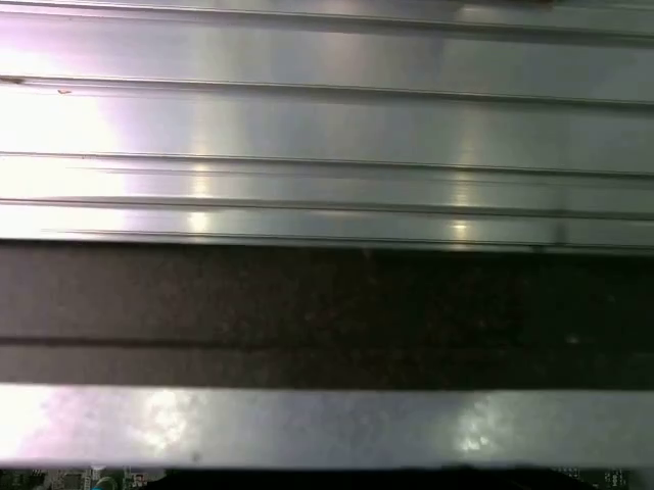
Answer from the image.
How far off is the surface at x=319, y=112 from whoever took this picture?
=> 8.4 inches
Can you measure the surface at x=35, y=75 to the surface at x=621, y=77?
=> 12.2 inches
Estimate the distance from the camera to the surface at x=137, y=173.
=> 8.5 inches
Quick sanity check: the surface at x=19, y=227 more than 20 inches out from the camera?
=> No
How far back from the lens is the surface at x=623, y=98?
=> 8.5 inches
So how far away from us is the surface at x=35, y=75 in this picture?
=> 8.1 inches
